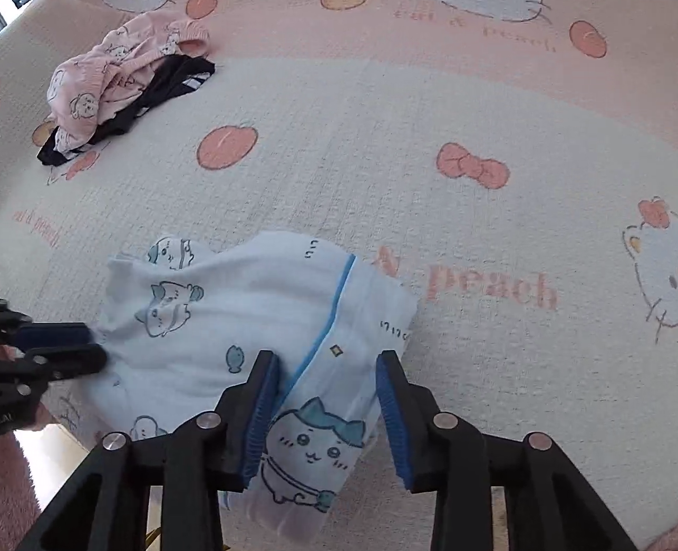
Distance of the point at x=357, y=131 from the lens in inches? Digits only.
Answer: 9.1
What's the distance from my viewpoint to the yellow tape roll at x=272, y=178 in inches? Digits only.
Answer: not visible
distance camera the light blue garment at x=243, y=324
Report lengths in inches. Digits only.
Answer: 5.4
